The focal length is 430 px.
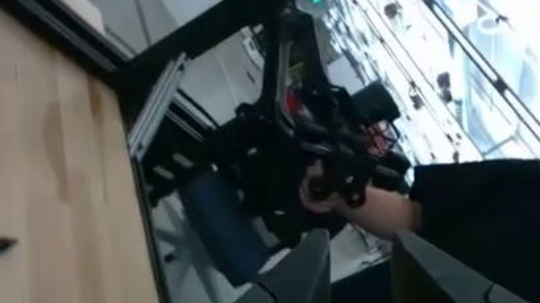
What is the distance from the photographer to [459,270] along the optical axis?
7.5 cm

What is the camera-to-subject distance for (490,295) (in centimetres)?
6.4

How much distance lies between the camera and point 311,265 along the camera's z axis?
0.08 m

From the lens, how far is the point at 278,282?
0.07m
